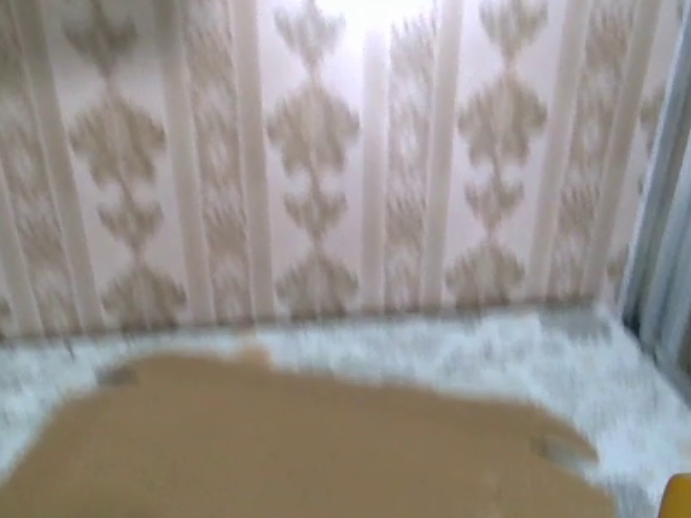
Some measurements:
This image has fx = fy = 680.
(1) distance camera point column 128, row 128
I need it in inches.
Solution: I'd say 18.7 in.
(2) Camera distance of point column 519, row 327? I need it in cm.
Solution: 55.3 cm, roughly.
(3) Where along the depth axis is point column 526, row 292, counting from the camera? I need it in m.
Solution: Estimated at 0.585 m.
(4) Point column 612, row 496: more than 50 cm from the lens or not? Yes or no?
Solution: no
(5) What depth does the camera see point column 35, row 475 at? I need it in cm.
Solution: Maybe 39.9 cm.
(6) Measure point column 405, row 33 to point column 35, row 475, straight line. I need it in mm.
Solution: It's about 374 mm.
